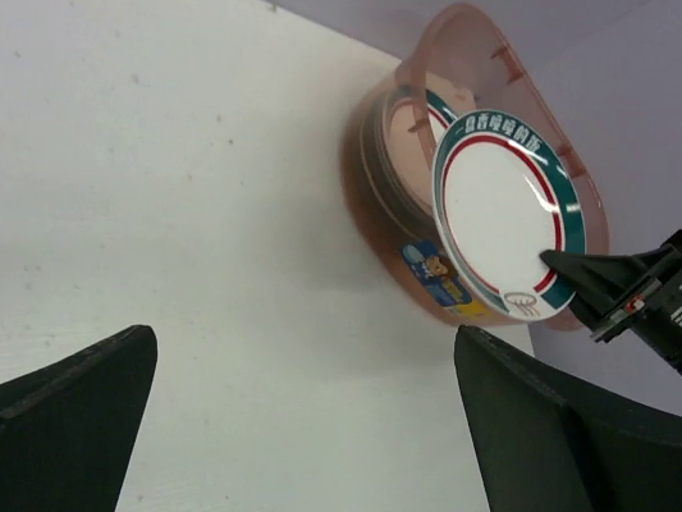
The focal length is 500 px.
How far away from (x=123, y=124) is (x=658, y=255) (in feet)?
1.660

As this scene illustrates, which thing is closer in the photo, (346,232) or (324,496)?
(324,496)

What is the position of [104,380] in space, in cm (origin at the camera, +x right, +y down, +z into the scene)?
(-5.5, 2.9, 11.2)

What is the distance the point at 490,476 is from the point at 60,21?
0.506 m

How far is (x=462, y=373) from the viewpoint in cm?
14.2

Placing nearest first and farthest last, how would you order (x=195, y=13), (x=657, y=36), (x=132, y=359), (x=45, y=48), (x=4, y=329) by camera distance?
1. (x=132, y=359)
2. (x=4, y=329)
3. (x=45, y=48)
4. (x=195, y=13)
5. (x=657, y=36)

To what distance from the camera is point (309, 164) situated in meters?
0.598

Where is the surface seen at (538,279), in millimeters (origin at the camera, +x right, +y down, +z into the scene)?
(184, 23, 473)

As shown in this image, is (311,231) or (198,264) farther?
(311,231)

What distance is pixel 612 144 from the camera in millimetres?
809

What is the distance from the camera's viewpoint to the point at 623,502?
0.067 metres

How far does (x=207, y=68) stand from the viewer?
1.766 feet

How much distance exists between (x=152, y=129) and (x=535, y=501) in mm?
466

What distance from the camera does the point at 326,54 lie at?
2.238 feet

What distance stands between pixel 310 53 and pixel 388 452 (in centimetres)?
50.3

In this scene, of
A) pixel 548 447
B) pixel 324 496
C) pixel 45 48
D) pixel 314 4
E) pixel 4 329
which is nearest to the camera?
pixel 548 447

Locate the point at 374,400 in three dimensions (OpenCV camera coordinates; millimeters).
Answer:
(37, 162, 556)

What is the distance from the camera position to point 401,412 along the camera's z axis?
1.900 ft

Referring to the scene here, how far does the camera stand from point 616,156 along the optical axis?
803mm

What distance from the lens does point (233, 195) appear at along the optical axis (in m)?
0.512

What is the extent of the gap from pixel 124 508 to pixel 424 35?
537 millimetres

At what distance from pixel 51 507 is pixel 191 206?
0.407 meters
